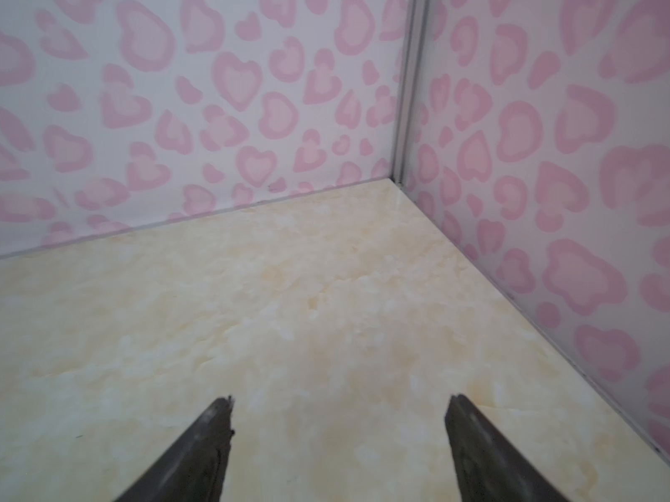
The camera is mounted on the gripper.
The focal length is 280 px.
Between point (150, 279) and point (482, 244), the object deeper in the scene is point (482, 244).
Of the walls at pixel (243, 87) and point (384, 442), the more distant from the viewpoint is the walls at pixel (243, 87).
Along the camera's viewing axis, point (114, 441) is 25.7 cm out.
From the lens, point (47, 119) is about 39.3 cm away.
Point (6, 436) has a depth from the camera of 26.2 cm.
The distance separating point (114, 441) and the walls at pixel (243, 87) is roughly 45.2 cm.
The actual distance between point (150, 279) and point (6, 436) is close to 18.8 cm.
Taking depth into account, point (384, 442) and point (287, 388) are 10.4 cm apart.
